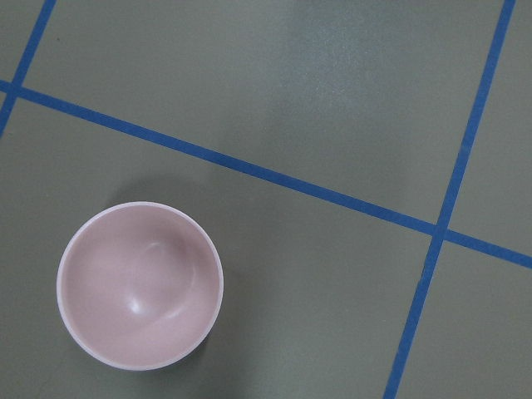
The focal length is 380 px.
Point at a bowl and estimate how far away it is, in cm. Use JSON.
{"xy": [141, 278], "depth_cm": 32.6}
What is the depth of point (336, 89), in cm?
34.9
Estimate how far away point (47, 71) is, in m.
0.35
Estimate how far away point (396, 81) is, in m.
0.35
